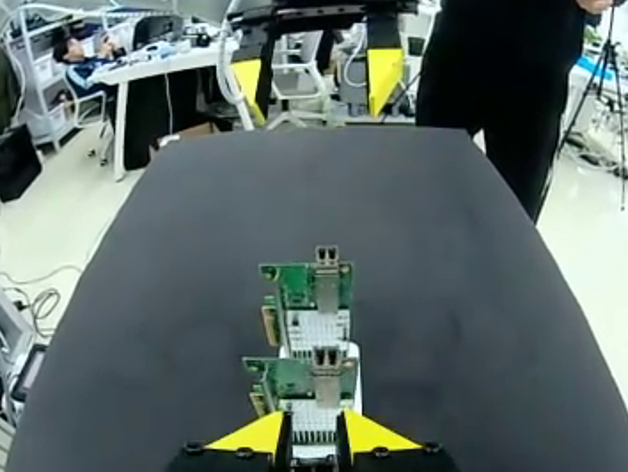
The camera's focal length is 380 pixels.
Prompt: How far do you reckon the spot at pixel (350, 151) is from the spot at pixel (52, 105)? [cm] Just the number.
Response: 368.0

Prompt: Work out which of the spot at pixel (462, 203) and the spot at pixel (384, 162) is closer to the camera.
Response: spot at pixel (462, 203)

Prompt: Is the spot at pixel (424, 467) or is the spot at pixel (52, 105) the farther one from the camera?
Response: spot at pixel (52, 105)

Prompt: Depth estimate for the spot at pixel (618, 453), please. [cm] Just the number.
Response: 22.5

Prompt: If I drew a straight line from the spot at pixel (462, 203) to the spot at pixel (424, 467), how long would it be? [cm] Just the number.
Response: 52.7

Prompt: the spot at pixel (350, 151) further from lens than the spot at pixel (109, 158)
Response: No

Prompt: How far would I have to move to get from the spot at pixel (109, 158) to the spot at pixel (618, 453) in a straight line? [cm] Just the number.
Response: 312.1

